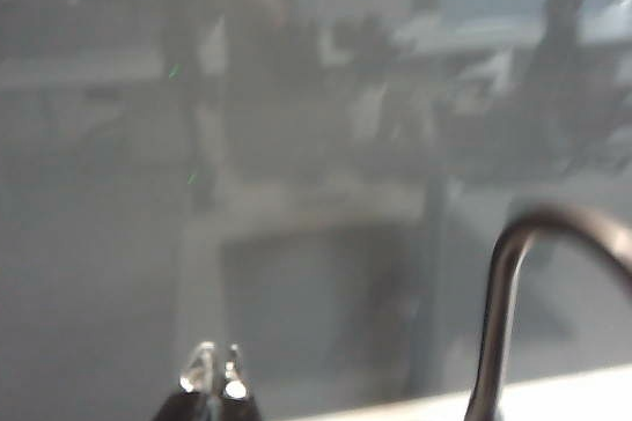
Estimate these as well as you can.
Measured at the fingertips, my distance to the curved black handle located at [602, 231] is 312 mm.
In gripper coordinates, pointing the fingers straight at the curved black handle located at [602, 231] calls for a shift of 210 mm to the right and 117 mm down.
